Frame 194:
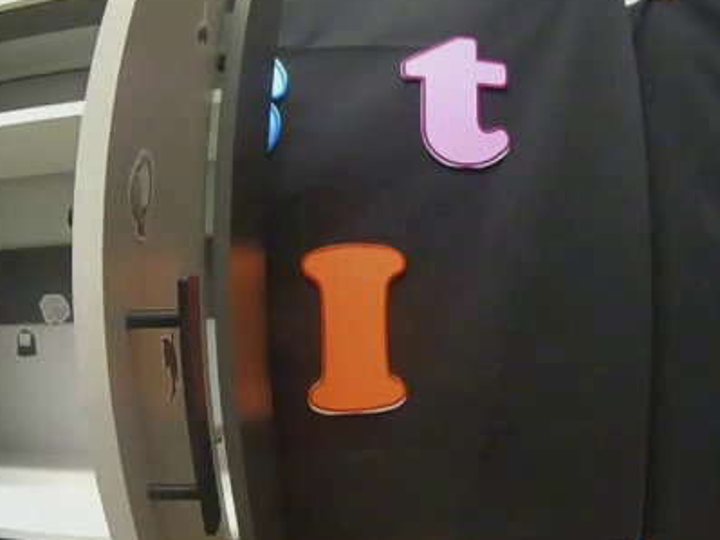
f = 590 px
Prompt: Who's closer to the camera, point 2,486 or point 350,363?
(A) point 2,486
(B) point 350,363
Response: A

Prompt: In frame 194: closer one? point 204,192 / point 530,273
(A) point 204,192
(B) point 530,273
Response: A

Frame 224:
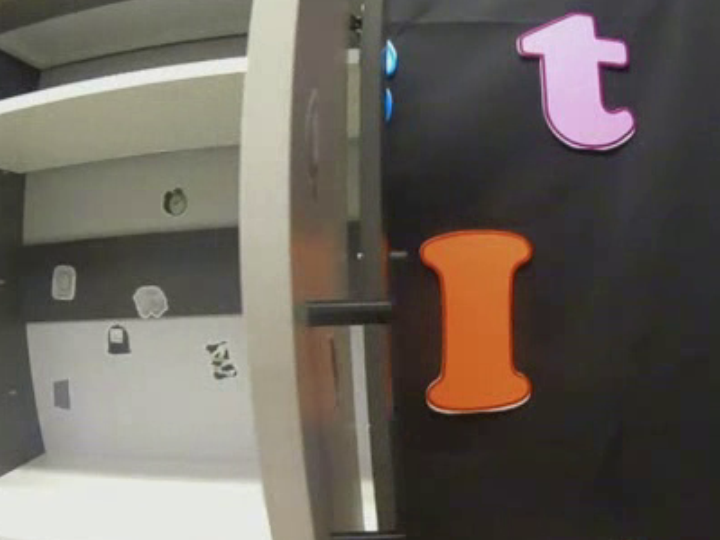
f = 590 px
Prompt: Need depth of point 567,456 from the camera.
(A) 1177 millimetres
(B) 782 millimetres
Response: B

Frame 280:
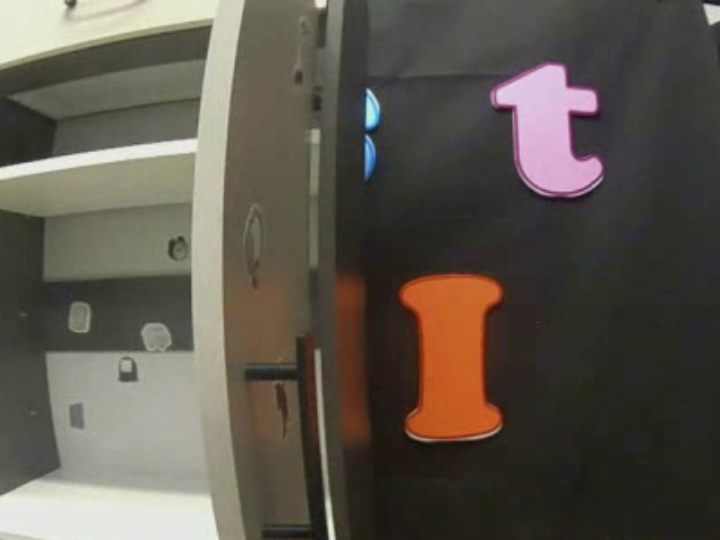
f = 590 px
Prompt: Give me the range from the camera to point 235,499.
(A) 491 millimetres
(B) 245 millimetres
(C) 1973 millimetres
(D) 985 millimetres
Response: B

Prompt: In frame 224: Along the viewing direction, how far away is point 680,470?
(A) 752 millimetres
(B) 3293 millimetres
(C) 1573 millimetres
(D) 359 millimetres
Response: A

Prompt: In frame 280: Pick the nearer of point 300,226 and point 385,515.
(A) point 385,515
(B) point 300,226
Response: B

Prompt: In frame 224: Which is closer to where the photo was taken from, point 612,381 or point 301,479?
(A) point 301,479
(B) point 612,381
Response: A

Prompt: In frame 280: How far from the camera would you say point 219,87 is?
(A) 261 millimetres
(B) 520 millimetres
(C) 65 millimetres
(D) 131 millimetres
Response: A

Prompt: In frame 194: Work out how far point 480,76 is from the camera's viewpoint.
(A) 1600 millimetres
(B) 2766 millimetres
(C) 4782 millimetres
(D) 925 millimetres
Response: D

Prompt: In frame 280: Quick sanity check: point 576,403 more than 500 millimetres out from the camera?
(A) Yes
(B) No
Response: A

